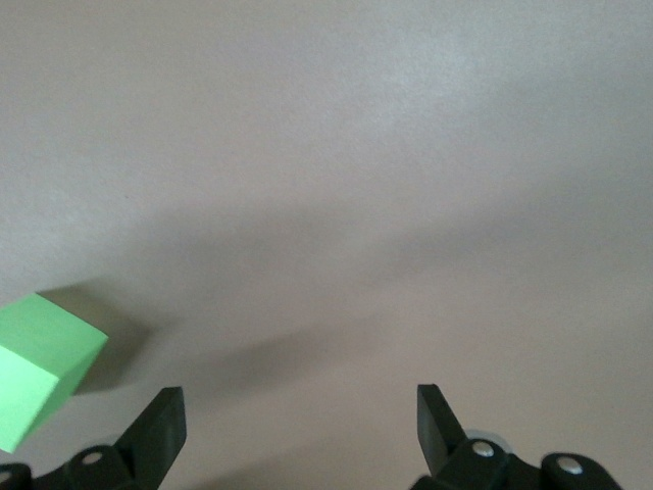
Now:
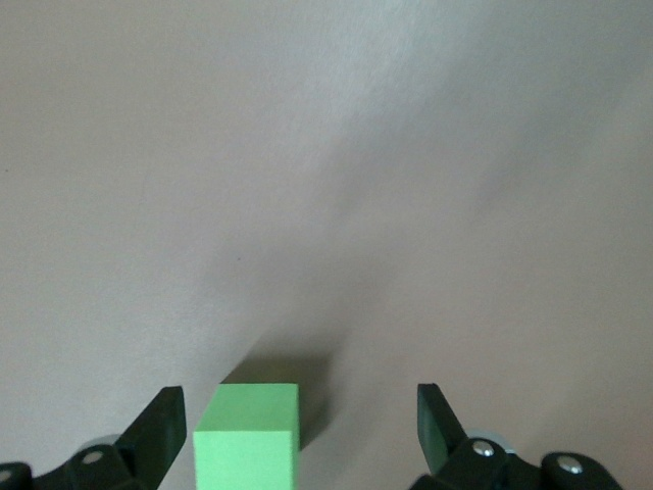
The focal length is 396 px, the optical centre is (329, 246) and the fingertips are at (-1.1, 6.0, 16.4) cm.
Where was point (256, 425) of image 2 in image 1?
[33, 355]
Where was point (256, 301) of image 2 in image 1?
[117, 243]
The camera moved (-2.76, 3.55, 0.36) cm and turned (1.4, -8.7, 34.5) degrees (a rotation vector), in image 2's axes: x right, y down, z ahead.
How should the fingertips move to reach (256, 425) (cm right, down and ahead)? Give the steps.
Match in image 1: (33, 355)
Lens distortion: small
Corrected for the turn = (33, 355) rotated by (-1.4, 8.7, -34.5) degrees = (217, 478)
Parallax in y = 478 − 425 = 53 px
Pixels from centre = 478 − 246 = 232 px
Depth = (focal length × move down − pixels from centre × move ahead) / parallax = (396 × 3.55 − 232 × 0.36) / 53 = (1405.8 − 83.52) / 53 = 1322.28 / 53 = 24.9 cm
Right of the camera ≈ -4.6 cm
Down from the camera ≈ 11.4 cm
From the fingertips = (right, down, depth) − fingertips = (-4.6, 11.4, 24.9) − (-1.1, 6.0, 16.4) = (-3.5, 5.4, 8.5) cm
Would closing now pinch that exact spot? no
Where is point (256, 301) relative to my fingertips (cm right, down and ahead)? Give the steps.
Match in image 1: (117, 243)
Lens distortion: small
Corrected for the turn = (117, 243) rotated by (-1.4, 8.7, -34.5) degrees = (221, 349)
Parallax in y = 349 − 301 = 48 px
Pixels from centre = 349 − 246 = 103 px
Depth = (focal length × move down − pixels from centre × move ahead) / parallax = (396 × 3.55 − 103 × 0.36) / 48 = (1405.8 − 37.08) / 48 = 1368.72 / 48 = 28.5 cm
Right of the camera = (x − centre x) × depth / focal length = (256 − 329) × 28.5 / 396 = -5.3 cm
Down from the camera = (y − centre y) × depth / focal length = (301 − 246) × 28.5 / 396 = 4.0 cm
From the fingertips = (right, down, depth) − fingertips = (-5.3, 4.0, 28.5) − (-1.1, 6.0, 16.4) = (-4.2, -2.0, 12.1) cm
Would closing now pinch that exact spot? no
